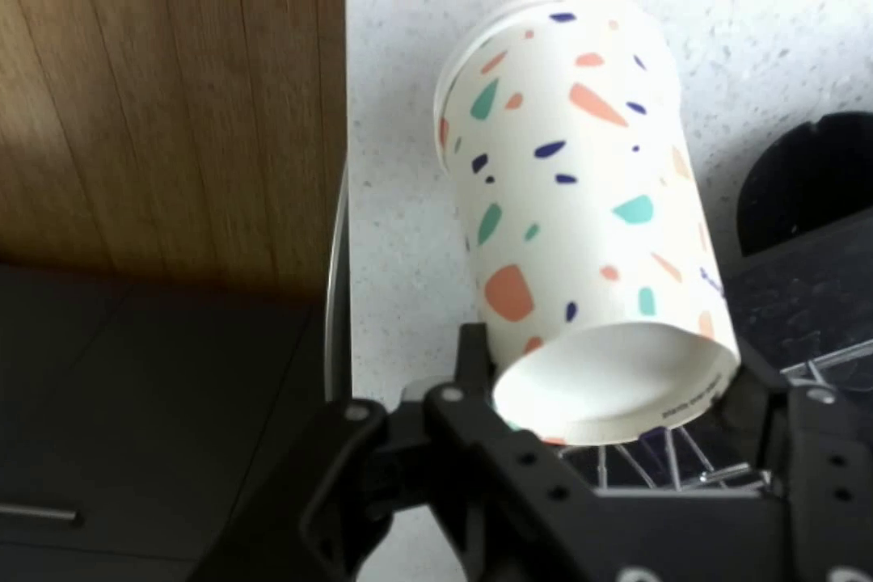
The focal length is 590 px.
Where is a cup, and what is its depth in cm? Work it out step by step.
Location: (563, 150)
Endpoints: (465, 245), (698, 194)
Apparent span = sqrt((698 - 465)**2 + (245 - 194)**2) = 239 px
Actual span ~ 6.4 cm
Depth = focal length * actual span / apparent span = 590 * 6.4 / 239 = 15.8 cm
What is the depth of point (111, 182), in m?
1.363
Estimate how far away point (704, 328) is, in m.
0.137
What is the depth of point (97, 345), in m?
1.256
